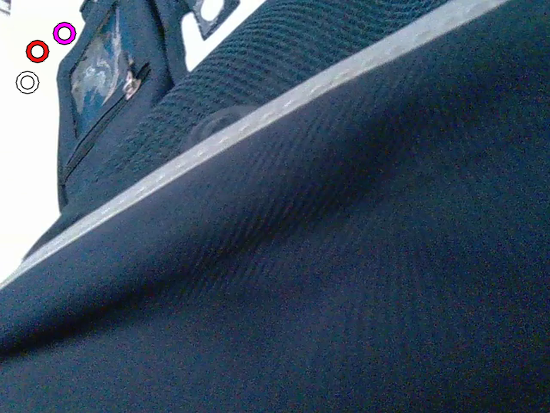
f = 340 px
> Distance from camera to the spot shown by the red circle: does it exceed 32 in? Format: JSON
{"result": false}
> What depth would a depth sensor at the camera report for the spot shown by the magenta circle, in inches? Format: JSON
{"result_in": 16.7}
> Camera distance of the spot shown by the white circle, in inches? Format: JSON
{"result_in": 19.0}
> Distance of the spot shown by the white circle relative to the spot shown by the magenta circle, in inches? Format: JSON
{"result_in": 4.5}
